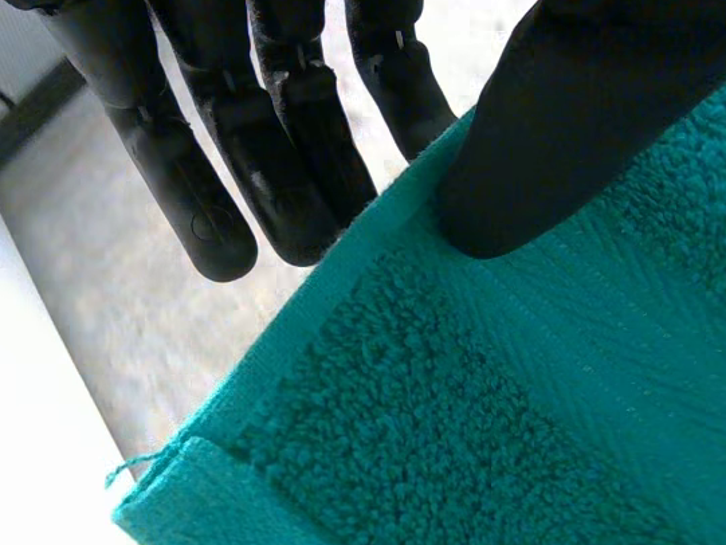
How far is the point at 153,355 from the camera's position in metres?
0.735

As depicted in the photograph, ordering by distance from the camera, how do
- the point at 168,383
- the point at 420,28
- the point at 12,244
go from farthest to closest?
the point at 12,244
the point at 420,28
the point at 168,383

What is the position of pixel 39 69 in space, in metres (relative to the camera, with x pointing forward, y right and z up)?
(1.148, -0.711, 0.448)

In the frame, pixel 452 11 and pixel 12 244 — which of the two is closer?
pixel 452 11

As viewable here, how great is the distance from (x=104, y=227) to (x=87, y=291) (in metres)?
0.129

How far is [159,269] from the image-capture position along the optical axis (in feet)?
2.671

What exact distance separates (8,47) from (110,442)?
0.888m

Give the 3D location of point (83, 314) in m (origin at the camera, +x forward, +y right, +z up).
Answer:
(0.838, -0.446, -0.068)

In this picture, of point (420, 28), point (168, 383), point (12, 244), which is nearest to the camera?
point (168, 383)

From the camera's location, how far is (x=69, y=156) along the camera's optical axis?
108.6cm

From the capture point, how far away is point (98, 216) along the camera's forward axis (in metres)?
0.945

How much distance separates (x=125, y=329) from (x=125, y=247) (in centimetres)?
16.1

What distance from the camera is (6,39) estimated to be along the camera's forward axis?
1.066m

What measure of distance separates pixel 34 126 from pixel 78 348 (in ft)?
2.154

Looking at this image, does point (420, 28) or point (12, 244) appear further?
point (12, 244)

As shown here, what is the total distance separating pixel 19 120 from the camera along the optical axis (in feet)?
3.830

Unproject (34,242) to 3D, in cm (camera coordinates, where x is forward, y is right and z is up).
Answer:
(99.5, -62.5, 5.7)

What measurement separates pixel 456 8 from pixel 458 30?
0.168ft

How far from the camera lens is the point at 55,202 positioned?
3.377 ft

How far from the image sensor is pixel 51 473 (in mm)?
559

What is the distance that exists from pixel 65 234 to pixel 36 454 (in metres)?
0.516

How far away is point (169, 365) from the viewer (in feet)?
2.342
